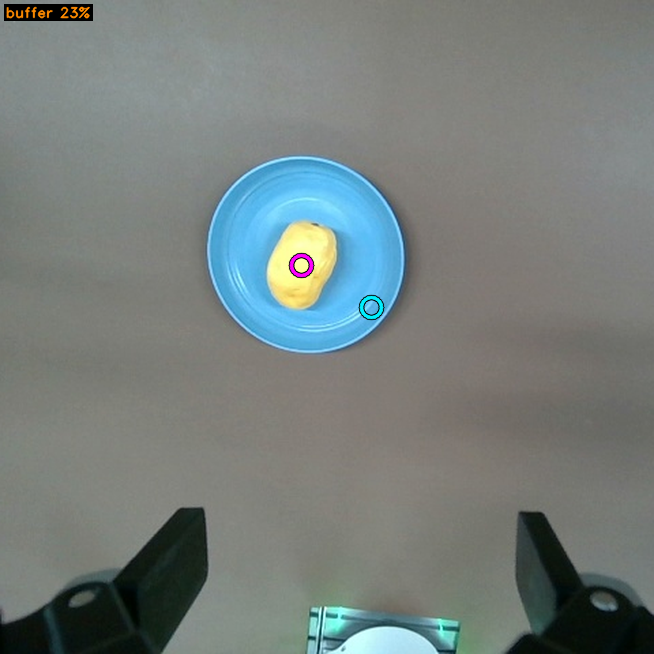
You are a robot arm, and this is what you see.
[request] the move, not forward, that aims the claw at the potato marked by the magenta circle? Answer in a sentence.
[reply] The in-plane displacement between the gripper axis and the potato marked by the magenta circle amounts to 8.1 centimetres to the left and 8.1 centimetres up.
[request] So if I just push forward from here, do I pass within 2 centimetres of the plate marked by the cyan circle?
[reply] No.
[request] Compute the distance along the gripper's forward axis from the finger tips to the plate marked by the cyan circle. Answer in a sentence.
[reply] The fingertips would draw even with the plate marked by the cyan circle after a forward move of 39.7 centimetres.
